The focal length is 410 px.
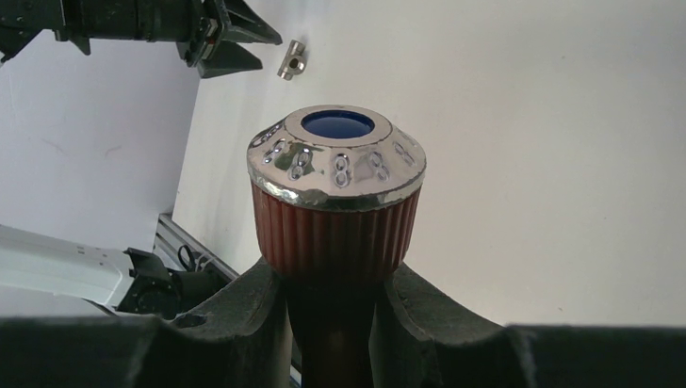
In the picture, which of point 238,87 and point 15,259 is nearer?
point 15,259

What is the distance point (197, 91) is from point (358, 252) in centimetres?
84.5

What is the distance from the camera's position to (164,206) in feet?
2.826

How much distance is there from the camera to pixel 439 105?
0.376 metres

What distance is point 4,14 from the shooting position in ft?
1.100

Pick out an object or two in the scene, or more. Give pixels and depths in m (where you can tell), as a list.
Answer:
- reddish-brown water faucet (338, 203)
- fitting (292, 60): 0.547 m

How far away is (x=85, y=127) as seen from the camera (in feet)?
2.402

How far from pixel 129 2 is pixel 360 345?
0.424 metres

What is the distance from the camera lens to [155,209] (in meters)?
0.852

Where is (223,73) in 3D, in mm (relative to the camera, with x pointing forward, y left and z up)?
(506, 150, 151)

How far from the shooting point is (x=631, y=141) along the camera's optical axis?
0.263 metres

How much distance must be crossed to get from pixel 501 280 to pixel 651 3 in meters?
0.212

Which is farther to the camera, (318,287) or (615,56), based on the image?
(615,56)

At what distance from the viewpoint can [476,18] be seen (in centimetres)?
35.7

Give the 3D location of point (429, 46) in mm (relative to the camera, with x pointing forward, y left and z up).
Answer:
(392, -83, 142)

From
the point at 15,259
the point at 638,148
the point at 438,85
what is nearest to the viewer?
the point at 638,148

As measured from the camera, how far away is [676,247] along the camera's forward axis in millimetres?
241

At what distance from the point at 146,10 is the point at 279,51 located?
215 mm
